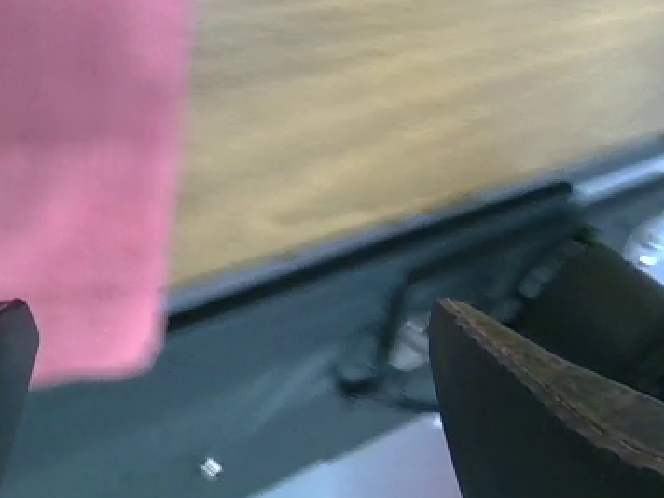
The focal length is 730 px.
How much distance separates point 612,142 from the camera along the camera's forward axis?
35.0cm

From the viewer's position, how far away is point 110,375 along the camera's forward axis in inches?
8.52

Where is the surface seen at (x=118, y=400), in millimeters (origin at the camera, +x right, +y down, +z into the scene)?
(-68, 48, 227)

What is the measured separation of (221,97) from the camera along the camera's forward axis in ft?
0.614

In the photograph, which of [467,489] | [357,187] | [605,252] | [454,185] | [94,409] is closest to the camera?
[467,489]

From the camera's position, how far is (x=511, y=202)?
12.61 inches

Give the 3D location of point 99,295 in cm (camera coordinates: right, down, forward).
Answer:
(-6.5, 1.3, 20.0)

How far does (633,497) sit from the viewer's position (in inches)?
3.01

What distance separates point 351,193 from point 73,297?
0.099 meters

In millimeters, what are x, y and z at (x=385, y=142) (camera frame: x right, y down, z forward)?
(17, -35, 243)

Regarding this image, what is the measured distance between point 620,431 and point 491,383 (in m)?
0.034

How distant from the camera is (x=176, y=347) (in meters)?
0.230

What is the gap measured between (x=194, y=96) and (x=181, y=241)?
1.85 inches

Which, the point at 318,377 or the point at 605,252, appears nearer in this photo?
the point at 318,377

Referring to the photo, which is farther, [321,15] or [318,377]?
[318,377]

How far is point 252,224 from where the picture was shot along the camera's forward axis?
0.225m

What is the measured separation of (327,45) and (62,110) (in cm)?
7.6

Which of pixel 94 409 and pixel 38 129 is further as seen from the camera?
pixel 94 409

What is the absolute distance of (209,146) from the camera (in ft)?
0.638

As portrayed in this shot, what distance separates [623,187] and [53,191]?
0.990 ft

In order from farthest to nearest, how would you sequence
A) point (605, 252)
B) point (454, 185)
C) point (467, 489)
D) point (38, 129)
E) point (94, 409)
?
1. point (605, 252)
2. point (454, 185)
3. point (94, 409)
4. point (38, 129)
5. point (467, 489)

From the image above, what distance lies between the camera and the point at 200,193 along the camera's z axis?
203 mm

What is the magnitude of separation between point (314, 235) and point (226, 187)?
4.9 cm
